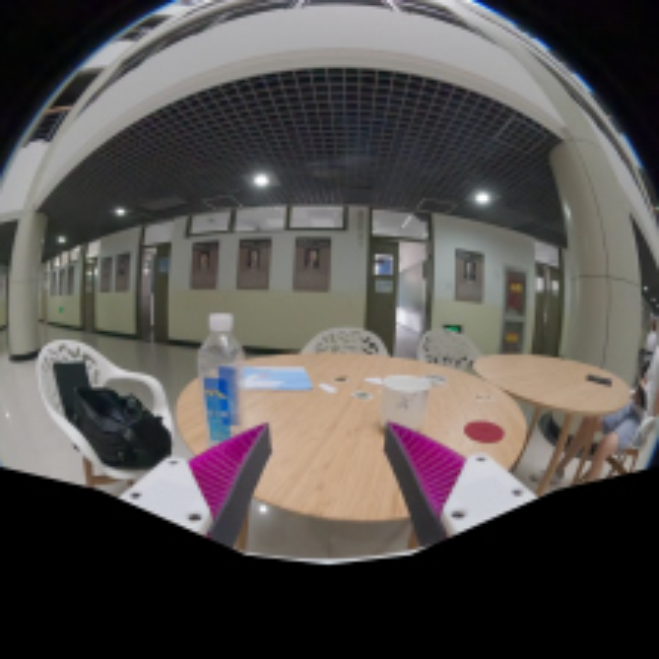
Query: Distance from the white bowl-like container near (406, 400) to the round tabletop near (329, 444)?
Result: The distance is about 5.8 inches.
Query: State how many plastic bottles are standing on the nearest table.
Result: There is one plastic bottle on the nearest table.
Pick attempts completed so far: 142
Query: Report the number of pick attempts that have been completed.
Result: So far, 142 pick attempts have been completed.
Query: Please tell me the depth of the point at (471, 379) as seen from the camera.
Result: I'd estimate 30.8 inches.
Query: How much farther away does the point at (229, 211) sit than the point at (397, 409)?
Result: 138.1 inches, approximately.
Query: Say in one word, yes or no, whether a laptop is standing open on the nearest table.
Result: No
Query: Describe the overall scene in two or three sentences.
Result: A gripper with magenta-lined fingers reaches toward a round wooden table holding a bottle, a white cup and a few flat items. White chairs stand around it, one with a black bag on it, and another wooden table is to the right. Behind them is a hallway with doors, framed portraits on the walls and a dark grid ceiling.
